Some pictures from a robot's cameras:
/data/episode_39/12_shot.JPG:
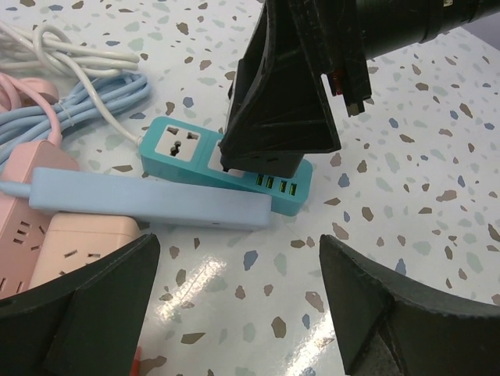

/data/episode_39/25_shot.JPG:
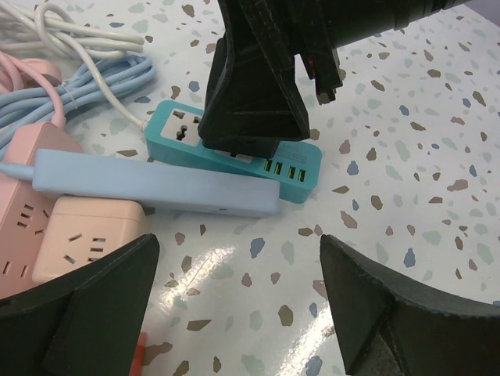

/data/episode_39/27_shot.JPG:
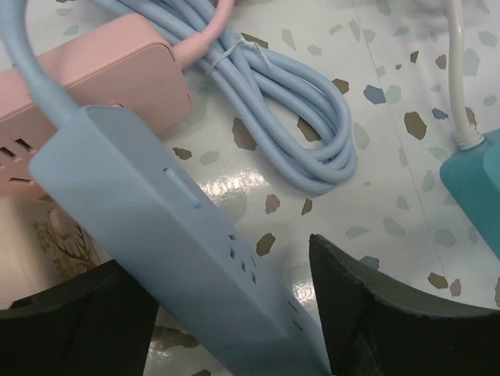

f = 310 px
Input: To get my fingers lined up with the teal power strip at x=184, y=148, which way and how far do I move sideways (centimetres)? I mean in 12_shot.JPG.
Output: left 5.5cm
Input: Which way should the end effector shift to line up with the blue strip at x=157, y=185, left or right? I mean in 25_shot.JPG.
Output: left
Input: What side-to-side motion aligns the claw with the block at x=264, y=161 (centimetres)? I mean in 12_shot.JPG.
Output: right 1.6cm
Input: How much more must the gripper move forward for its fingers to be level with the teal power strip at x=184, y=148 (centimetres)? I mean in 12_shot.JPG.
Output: 13.2cm
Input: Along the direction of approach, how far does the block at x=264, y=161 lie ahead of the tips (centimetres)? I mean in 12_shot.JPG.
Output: 8.1cm
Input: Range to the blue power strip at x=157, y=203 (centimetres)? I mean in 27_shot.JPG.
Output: 8.6cm
